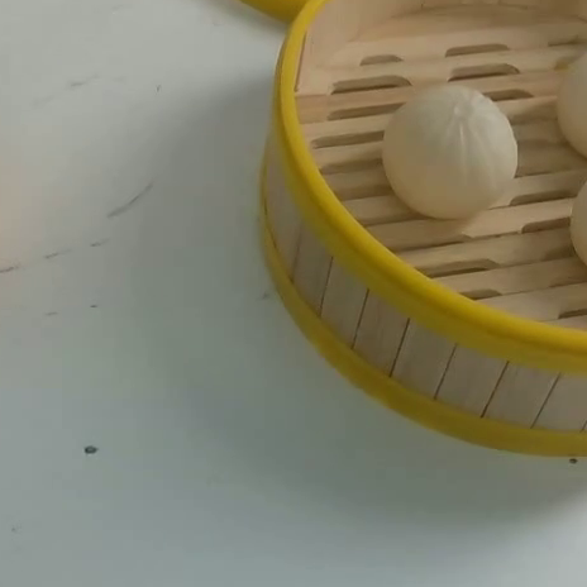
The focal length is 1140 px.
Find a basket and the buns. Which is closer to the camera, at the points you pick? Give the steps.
Basket: pixel (544, 349), depth ≈ 36.3 cm
Buns: pixel (448, 152), depth ≈ 40.5 cm
Compare the depths: 36.3 < 40.5
Closer to the camera: basket
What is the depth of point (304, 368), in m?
0.429
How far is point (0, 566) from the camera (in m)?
0.370
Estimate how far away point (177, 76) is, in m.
0.502
